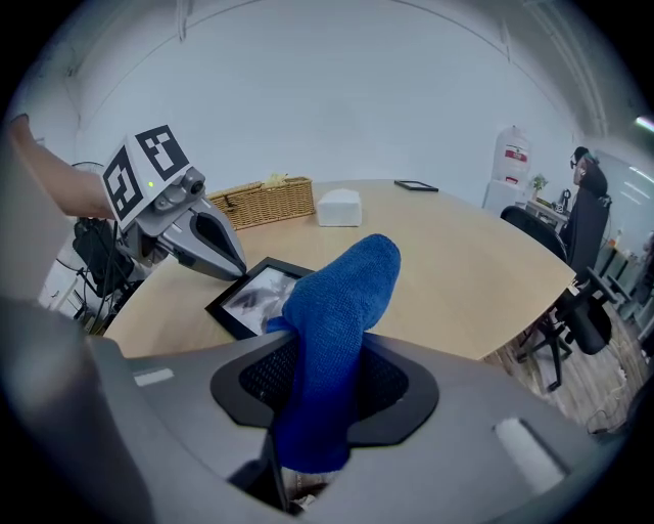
Operator: is the surface at [287, 204] further away than 520mm from cam
Robot: no
Operator: is the surface at [323, 307] further away than 40mm from cam
Robot: yes
Operator: is the surface at [383, 380] further away than 100mm from cam
Robot: no
Operator: is the surface at [273, 221] further away than 800mm from cam
Robot: no
Operator: is the surface at [202, 163] further away than 600mm from cam
Robot: yes
Operator: is the surface at [344, 145] further away than 400mm from cam
Robot: yes
Operator: At what distance from the camera does the surface at [433, 162] appear? (Unit: millimetres) Leave out the unit.
Robot: 837
Operator: Please compute the straight-line distance between the surface at [323, 307] and the surface at [202, 163]. (Unit: millimetres) Leave out the unit.
Robot: 1221
